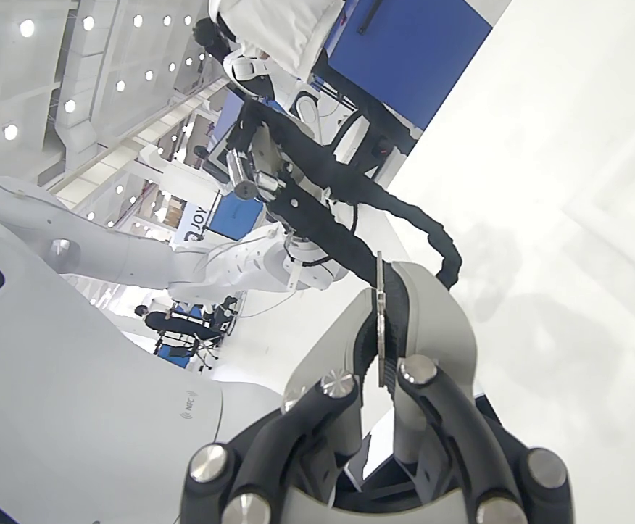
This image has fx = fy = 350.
Say the depth of the spot at pixel <504, 223>.
=> Its depth is about 43.1 centimeters.
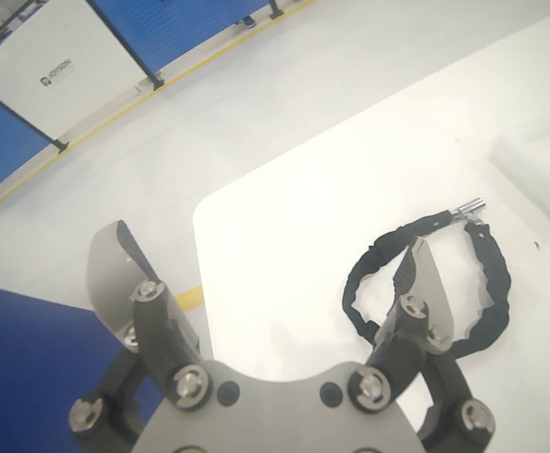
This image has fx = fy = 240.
Say the depth of the spot at pixel <50, 107>.
=> Its depth is about 249.9 centimeters.
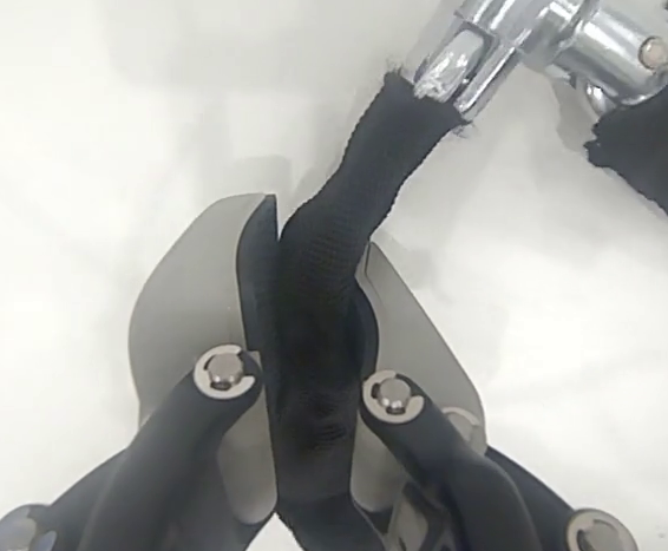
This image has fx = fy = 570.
Say the depth of the spot at pixel <362, 156>.
=> Its depth is about 10.7 centimeters.
